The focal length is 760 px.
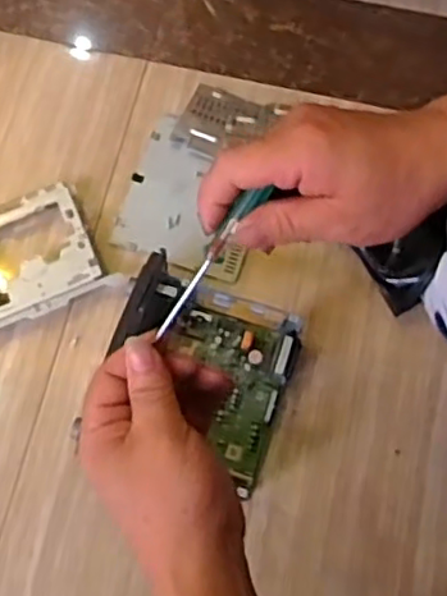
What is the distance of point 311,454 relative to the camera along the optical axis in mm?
828

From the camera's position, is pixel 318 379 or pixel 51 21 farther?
pixel 51 21

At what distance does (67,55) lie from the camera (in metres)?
0.95

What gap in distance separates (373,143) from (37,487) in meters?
0.60

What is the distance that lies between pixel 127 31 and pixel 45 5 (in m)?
0.12

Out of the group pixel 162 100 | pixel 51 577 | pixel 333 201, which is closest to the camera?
pixel 333 201

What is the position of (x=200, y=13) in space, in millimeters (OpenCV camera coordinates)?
(-30, -376, 974)

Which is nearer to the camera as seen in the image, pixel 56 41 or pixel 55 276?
pixel 55 276

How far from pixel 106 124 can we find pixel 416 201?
0.62 meters

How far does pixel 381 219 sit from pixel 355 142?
4.2cm

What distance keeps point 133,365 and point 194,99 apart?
59.6cm

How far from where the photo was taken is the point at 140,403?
0.41m

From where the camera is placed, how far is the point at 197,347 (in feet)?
2.78

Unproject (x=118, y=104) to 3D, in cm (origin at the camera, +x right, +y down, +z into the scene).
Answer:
(-13.2, -24.3, 93.4)

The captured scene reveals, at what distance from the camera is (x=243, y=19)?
0.97m

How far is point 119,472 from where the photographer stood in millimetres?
386

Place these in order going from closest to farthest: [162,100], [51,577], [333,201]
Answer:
[333,201] → [51,577] → [162,100]

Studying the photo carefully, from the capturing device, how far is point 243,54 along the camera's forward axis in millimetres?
958

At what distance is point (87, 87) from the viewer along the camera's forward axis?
0.94 m

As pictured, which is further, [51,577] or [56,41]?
[56,41]

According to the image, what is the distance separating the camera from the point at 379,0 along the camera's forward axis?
98.1 cm

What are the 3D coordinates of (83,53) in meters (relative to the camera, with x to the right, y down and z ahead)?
(-0.179, -0.315, 0.952)

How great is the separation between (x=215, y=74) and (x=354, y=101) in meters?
0.18
